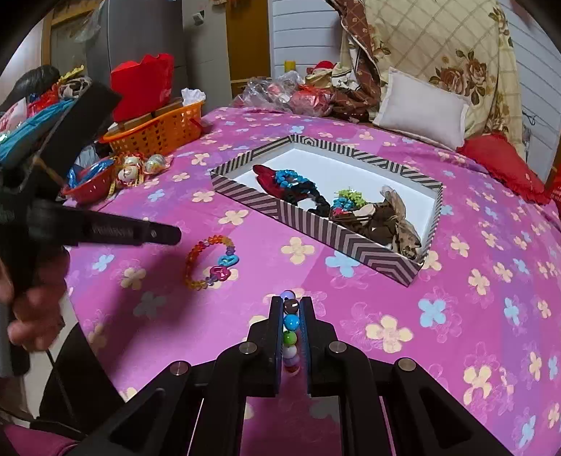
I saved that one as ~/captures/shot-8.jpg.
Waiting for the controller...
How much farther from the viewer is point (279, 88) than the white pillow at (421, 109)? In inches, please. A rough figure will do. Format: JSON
{"value_in": 9}

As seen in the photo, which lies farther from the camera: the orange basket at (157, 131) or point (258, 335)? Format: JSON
{"value": "orange basket at (157, 131)"}

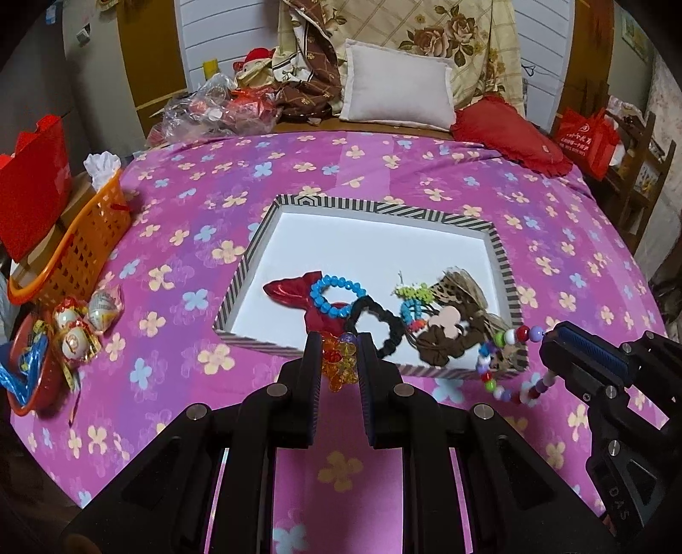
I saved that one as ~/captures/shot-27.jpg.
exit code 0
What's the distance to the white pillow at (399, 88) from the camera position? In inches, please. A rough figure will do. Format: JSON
{"value_in": 27}

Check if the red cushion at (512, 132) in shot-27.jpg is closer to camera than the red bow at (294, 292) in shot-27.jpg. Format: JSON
{"value": false}

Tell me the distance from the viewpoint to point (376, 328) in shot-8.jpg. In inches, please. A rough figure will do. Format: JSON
{"value_in": 7}

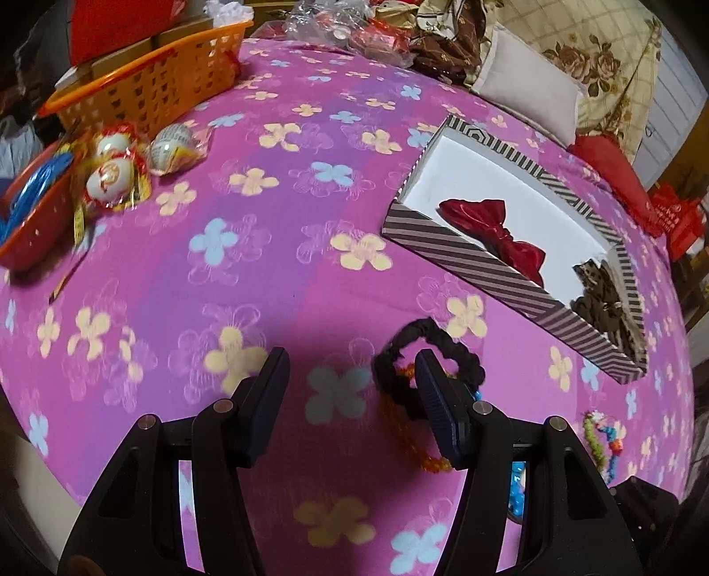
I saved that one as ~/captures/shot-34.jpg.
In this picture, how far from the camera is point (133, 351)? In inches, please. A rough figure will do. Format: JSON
{"value_in": 5}

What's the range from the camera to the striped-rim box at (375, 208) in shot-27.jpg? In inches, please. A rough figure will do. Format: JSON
{"value_in": 14}

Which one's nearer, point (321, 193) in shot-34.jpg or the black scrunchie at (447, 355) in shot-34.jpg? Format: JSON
{"value": "black scrunchie at (447, 355) in shot-34.jpg"}

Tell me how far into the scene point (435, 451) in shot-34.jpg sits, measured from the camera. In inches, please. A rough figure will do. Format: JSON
{"value_in": 5}

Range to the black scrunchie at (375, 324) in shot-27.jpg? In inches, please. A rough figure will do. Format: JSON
{"value_in": 11}

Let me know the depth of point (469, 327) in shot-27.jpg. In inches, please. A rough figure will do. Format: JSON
{"value_in": 10}

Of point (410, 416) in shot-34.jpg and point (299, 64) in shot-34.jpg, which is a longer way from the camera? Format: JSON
{"value": "point (299, 64) in shot-34.jpg"}

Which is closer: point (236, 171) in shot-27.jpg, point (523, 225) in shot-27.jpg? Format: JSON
{"value": "point (523, 225) in shot-27.jpg"}

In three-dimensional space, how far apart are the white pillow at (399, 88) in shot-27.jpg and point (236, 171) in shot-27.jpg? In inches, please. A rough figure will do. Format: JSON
{"value_in": 25}

